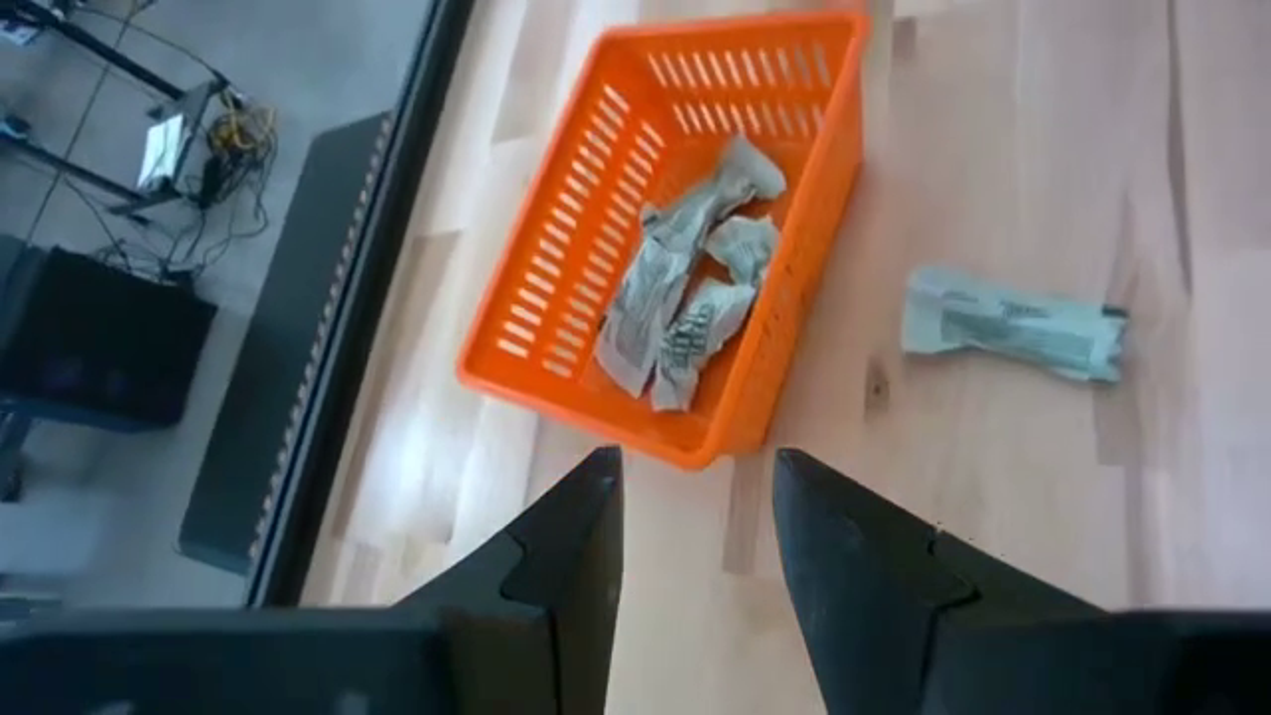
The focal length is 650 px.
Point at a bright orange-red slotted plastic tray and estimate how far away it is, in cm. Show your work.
Location: (690, 82)
Opposite edges: (544, 157), (824, 260)
Span in pixels = √((824 − 544)² + (260 − 157)²) = 298 px
Real span ≈ 11.3 cm
Distance from the camera = focal length × real span ÷ span in pixels = 650 × 11.3 ÷ 298 = 24.6 cm
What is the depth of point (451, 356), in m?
0.327
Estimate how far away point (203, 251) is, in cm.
249.2
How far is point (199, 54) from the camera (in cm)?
310.0
